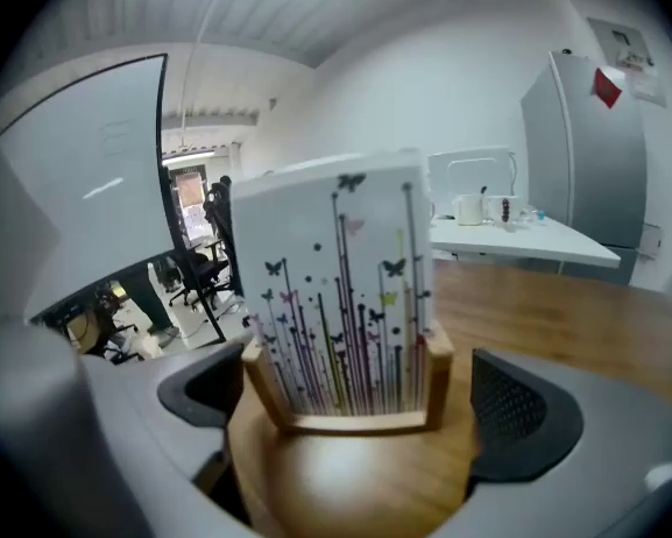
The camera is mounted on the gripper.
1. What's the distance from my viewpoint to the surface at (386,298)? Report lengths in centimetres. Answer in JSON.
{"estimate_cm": 7.6}
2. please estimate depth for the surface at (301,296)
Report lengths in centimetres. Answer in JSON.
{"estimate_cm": 8.4}
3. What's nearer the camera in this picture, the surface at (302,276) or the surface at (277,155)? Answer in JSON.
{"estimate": "surface at (302,276)"}
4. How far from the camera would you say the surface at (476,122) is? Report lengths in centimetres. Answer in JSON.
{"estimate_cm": 76.8}
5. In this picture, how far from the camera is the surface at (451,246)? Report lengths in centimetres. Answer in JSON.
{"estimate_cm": 32.6}
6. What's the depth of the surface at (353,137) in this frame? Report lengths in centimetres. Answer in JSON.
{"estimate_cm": 153.4}
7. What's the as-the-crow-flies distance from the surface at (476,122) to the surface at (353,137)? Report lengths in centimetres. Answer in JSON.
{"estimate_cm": 114.3}
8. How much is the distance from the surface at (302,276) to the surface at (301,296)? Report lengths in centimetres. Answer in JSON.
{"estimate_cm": 1.0}
